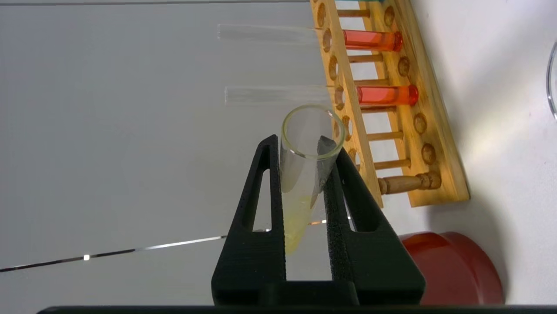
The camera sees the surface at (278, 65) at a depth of 0.48 meters.
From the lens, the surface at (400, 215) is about 0.33 meters away.
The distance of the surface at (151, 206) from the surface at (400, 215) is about 0.33 meters.
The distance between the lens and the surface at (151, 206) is 0.40 meters.
